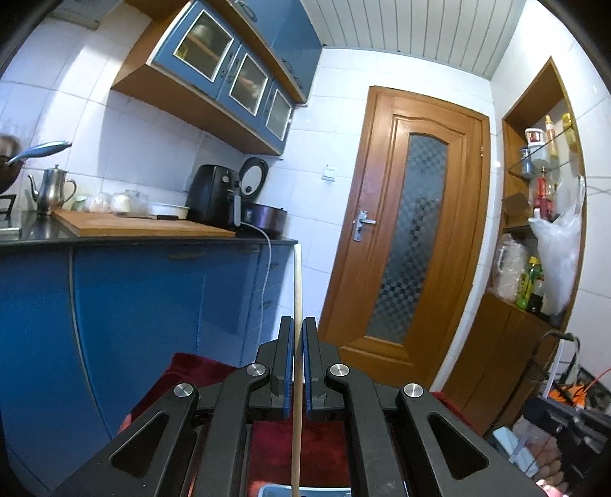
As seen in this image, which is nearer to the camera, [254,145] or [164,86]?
[164,86]

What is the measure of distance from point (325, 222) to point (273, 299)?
22.15 inches

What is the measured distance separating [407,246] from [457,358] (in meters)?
0.794

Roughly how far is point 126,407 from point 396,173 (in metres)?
1.653

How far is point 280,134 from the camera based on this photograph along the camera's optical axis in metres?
1.337

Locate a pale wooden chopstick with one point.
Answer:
[296, 289]

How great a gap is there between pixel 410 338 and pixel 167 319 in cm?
129.6

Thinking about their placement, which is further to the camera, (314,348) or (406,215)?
(406,215)

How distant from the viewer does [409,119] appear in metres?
1.171

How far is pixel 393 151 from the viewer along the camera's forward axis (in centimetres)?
122.9

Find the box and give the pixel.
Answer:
(279,490)

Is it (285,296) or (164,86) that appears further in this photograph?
(285,296)

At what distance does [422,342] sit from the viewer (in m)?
1.255

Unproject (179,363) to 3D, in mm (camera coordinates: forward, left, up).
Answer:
(370, 226, -188)

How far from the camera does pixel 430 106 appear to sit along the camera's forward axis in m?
1.114

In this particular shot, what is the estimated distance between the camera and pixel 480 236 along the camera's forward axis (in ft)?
3.615

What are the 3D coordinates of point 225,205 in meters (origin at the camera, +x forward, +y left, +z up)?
(1.025, 0.344, 0.259)

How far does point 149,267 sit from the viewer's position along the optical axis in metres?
0.528

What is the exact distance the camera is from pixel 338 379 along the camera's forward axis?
2.86 inches
